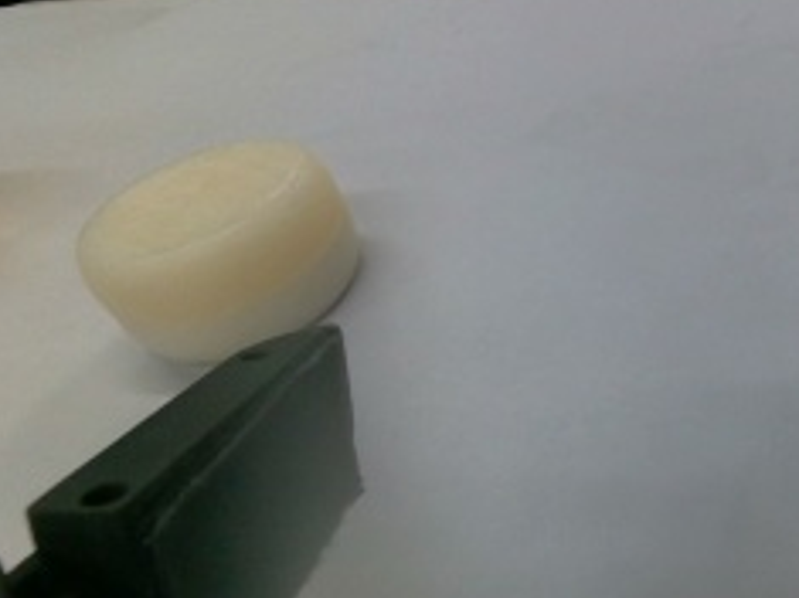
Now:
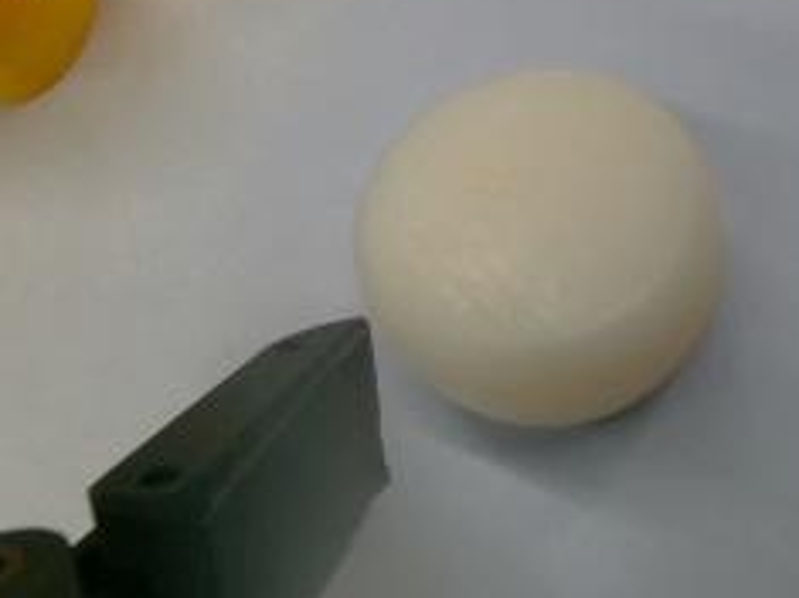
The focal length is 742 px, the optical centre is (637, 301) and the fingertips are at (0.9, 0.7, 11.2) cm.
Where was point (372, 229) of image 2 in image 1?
[90, 235]
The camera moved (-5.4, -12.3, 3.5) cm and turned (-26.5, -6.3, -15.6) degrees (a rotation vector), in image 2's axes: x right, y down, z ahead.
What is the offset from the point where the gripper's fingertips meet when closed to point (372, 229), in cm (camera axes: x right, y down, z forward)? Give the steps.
In image 1: (90, 235)
Lens distortion: small
With the camera's turn undone = (90, 235) rotated by (26.5, 6.3, 15.6) degrees = (200, -297)
Shift in y = -297 − 229 = -526 px
Pixels from centre = -297 − 301 = -598 px
Depth = (focal length × move down − pixels from centre × move ahead) ÷ shift = (742 × (-12.3) − (-598) × 3.5) ÷ (-526) = (-9126.6 − (-2093)) ÷ (-526) = -7033.6 ÷ (-526) = 13.4 cm
Right of the camera = (x − centre x) × depth ÷ focal length = (372 − 637) × 13.4 ÷ 742 = -4.8 cm
Down from the camera = (y − centre y) × depth ÷ focal length = (229 − 301) × 13.4 ÷ 742 = -1.3 cm
Offset = (right, down, depth) − fingertips = (-4.8, -1.3, 13.4) − (0.9, 0.7, 11.2) = (-5.7, -2.0, 2.2) cm
Is that point where the fingertips would close? no
